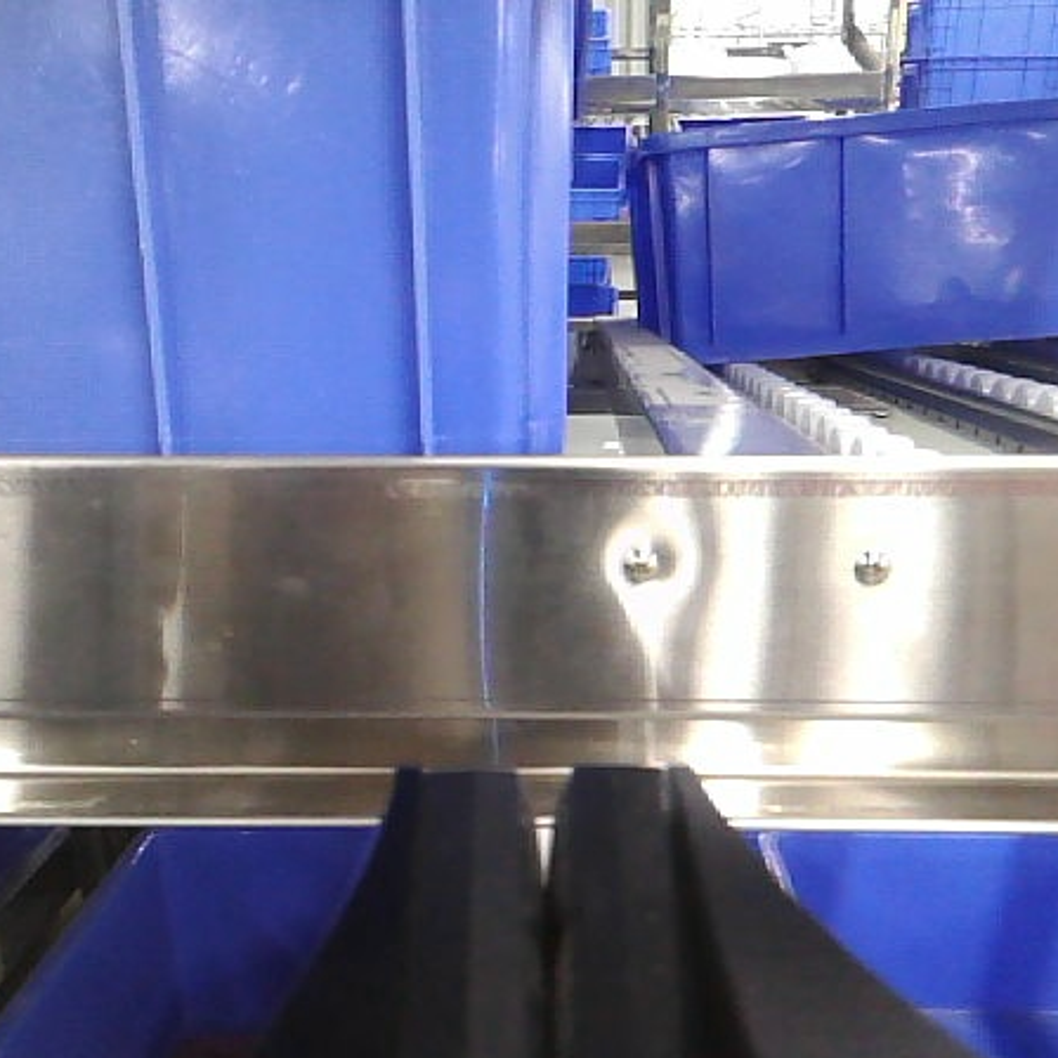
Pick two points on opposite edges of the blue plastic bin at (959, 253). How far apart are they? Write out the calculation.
True size ≈ 16.5 cm
Endpoints: (948, 110), (966, 338)
Size in pixels = √((966 - 948)² + (338 - 110)²) = 229 px
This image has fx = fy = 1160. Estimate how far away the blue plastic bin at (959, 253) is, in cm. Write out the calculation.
Distance = focal length · true size / size in pixels = 1160 · 16.5 / 229 = 83.6 cm
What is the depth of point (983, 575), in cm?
28.5
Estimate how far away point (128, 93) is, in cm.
27.1
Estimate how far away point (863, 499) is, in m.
0.28
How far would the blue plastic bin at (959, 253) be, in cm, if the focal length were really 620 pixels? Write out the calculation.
Distance = focal length · true size / size in pixels = 620 · 16.5 / 229 = 44.7 cm
